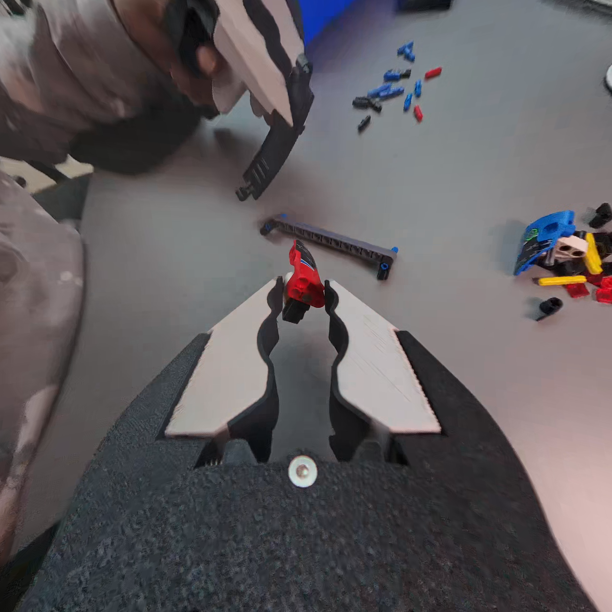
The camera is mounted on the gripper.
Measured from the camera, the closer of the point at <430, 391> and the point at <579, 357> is the point at <430, 391>.
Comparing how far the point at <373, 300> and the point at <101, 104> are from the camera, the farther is the point at <101, 104>.
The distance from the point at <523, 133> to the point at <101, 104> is 39.3 cm.
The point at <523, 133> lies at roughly 20.5 cm from the camera.
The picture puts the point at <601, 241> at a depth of 16.2 cm.
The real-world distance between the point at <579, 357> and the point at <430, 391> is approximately 13.8 cm.
